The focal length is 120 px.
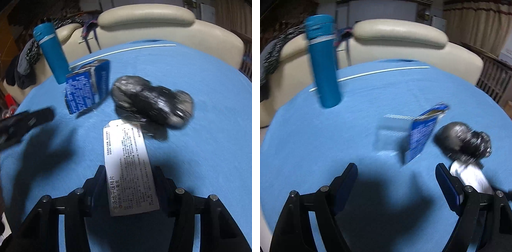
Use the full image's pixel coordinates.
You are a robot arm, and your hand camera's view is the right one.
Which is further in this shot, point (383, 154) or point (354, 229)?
point (383, 154)

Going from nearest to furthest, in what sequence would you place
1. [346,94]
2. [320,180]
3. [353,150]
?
[320,180] → [353,150] → [346,94]

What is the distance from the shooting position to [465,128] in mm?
166

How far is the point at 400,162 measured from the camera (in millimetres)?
179

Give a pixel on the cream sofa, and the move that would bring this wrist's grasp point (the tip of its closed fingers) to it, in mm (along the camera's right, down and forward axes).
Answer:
(399, 37), offset (48, -483, 339)

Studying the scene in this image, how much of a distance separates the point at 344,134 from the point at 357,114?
0.060 m

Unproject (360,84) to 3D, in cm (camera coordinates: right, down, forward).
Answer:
(-8.3, -13.5, 36.3)

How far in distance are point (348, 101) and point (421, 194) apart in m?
0.261

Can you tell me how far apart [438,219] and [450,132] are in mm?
133

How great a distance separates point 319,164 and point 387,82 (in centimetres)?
31.0

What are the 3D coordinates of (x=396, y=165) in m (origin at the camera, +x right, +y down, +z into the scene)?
(0.016, 0.061, 0.174)

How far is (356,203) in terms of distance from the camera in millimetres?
131

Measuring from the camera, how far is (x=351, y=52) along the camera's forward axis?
52.9cm

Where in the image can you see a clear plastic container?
(388, 137)

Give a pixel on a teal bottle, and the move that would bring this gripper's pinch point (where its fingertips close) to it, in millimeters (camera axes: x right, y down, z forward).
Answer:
(324, 62), offset (-138, -173, 68)

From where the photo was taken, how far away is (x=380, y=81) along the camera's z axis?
378 mm

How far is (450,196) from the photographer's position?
0.068 metres

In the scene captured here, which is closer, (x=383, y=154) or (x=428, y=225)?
(x=428, y=225)

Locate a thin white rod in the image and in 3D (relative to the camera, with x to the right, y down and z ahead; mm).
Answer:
(376, 72), at (-39, -214, 440)

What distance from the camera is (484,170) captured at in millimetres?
159

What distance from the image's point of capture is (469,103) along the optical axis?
0.326 meters
